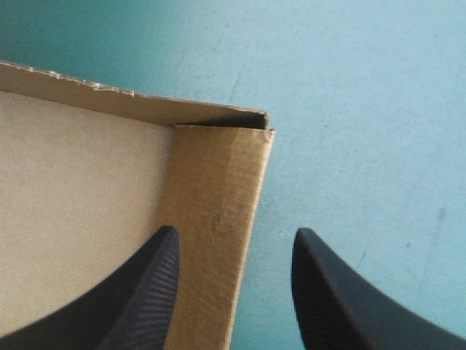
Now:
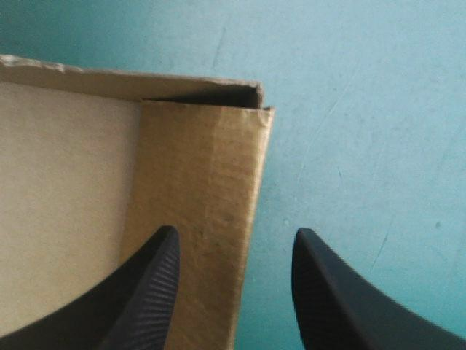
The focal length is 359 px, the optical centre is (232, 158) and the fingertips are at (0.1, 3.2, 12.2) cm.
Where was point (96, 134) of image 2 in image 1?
[133, 151]
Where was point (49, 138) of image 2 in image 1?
[95, 151]
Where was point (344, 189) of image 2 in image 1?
[330, 209]
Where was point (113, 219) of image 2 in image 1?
[141, 222]
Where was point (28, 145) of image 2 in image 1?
[78, 156]
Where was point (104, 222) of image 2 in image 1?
[132, 224]
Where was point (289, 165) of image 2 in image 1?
[286, 186]
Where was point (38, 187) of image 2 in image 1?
[82, 191]
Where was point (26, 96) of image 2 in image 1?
[81, 117]
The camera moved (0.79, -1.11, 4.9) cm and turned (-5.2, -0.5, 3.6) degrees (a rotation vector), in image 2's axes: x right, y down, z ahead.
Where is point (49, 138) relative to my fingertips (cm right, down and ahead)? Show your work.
Same point in image 1: (95, 151)
Lens distortion: small
Without the rotation = (95, 151) rotated by (5.2, 0.5, -3.6) degrees = (97, 127)
Disparity in x = 97 − 49 = 48 px
Pixels from centre = 97 − 232 = -135 px
Depth = (focal length × move right − pixels from centre × move ahead) ÷ disparity = (359 × 0.79 − (-135) × 4.9) ÷ 48 = (283.61 − (-661.5)) ÷ 48 = 945.11 ÷ 48 = 19.7 cm
Right of the camera = (x − centre x) × depth ÷ focal length = (49 − 232) × 19.7 ÷ 359 = -10.0 cm
Down from the camera = (y − centre y) × depth ÷ focal length = (138 − 158) × 19.7 ÷ 359 = -1.1 cm
From the fingertips = (right, down, depth) − fingertips = (-10.0, -1.1, 19.7) − (0.1, 3.2, 12.2) = (-10.1, -4.3, 7.5) cm
Would closing now pinch that exact spot? no
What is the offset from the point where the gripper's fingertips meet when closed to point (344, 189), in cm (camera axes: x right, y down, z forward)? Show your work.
Same point in image 1: (330, 209)
Lens distortion: small
Without the rotation = (330, 209) rotated by (5.2, 0.5, -3.6) degrees = (335, 170)
Disparity in y = 170 − 189 = -19 px
Pixels from centre = 170 − 158 = 12 px
Depth = (focal length × move down − pixels from centre × move ahead) ÷ disparity = (359 × (-1.11) − 12 × 4.9) ÷ (-19) = (-398.49 − 58.8) ÷ (-19) = -457.29 ÷ (-19) = 24.1 cm
Right of the camera = (x − centre x) × depth ÷ focal length = (344 − 232) × 24.1 ÷ 359 = 7.5 cm
Down from the camera = (y − centre y) × depth ÷ focal length = (189 − 158) × 24.1 ÷ 359 = 2.1 cm
From the fingertips = (right, down, depth) − fingertips = (7.5, 2.1, 24.1) − (0.1, 3.2, 12.2) = (7.4, -1.1, 11.9) cm
Would closing now pinch that exact spot? no
